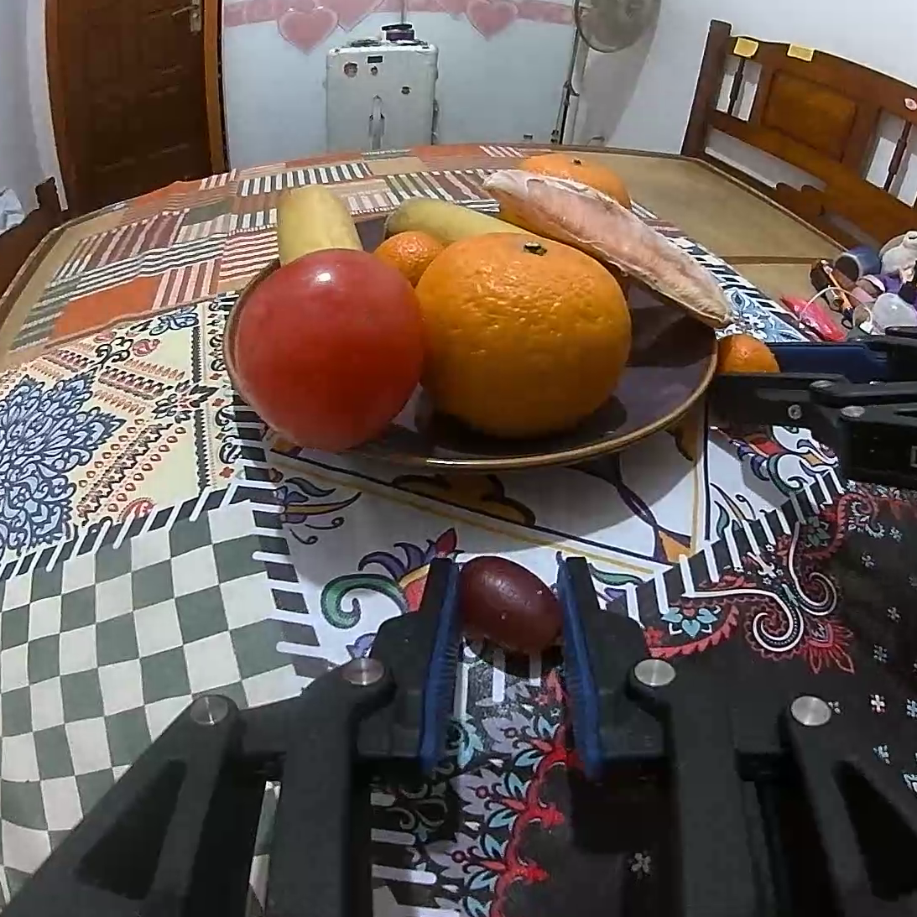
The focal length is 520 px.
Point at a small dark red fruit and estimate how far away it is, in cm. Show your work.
Position in the image: (512, 604)
Edges: (492, 645), (524, 567)
Span in the image = √((524 - 492)² + (645 - 567)²) = 84 px
Actual span ≈ 2.0 cm
Depth = focal length · actual span / span in the image = 520 · 2.0 / 84 = 12.4 cm
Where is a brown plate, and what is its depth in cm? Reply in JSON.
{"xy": [596, 449], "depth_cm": 13.7}
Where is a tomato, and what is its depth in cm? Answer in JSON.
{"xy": [331, 352], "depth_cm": 10.4}
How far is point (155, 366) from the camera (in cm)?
19.2
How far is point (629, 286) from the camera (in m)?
0.232
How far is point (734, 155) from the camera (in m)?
1.333
